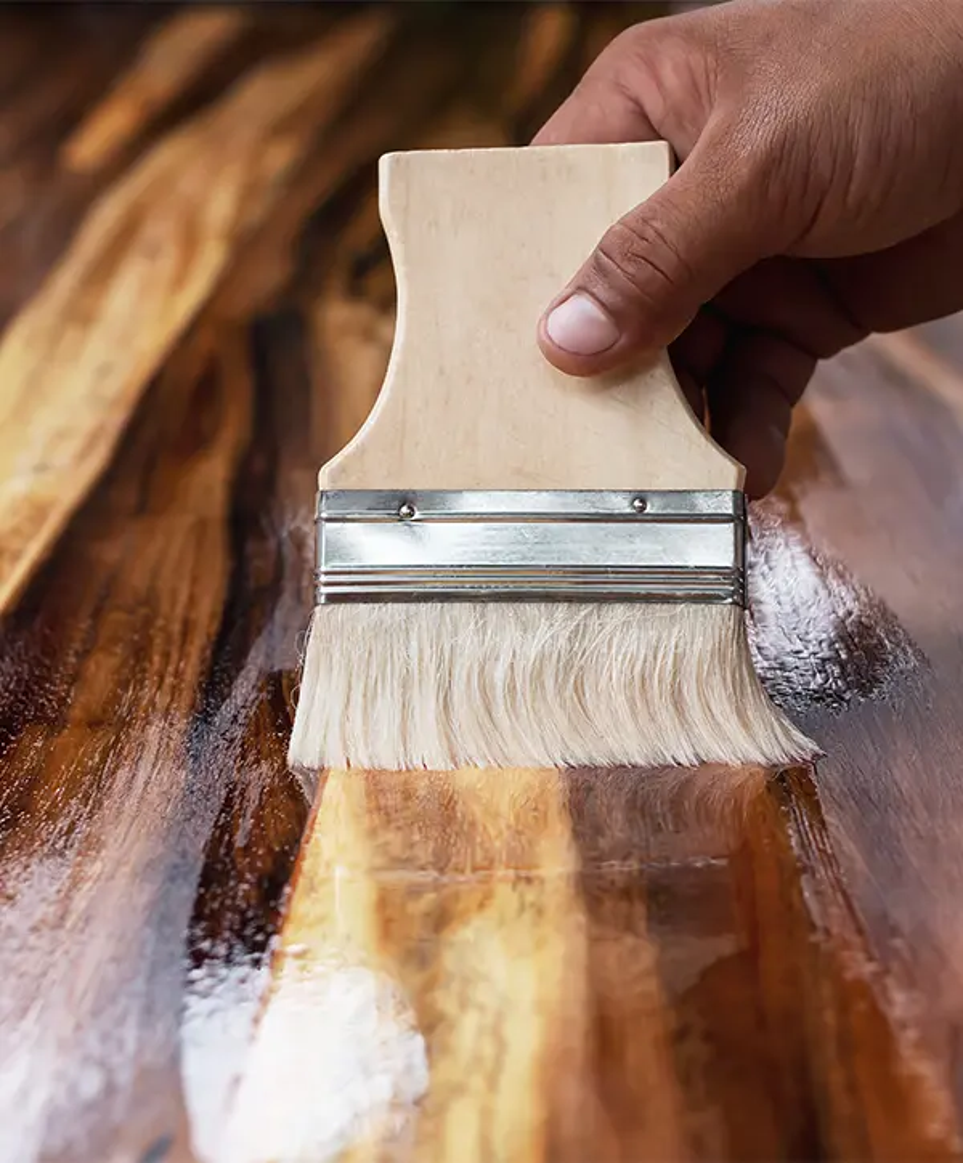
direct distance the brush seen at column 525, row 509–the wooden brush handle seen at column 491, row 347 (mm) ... 39
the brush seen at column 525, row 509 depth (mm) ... 495
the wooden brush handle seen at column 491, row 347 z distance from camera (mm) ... 506
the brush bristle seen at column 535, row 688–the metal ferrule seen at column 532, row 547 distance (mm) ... 32
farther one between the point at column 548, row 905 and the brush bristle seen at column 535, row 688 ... brush bristle seen at column 535, row 688
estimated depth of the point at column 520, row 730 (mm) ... 478
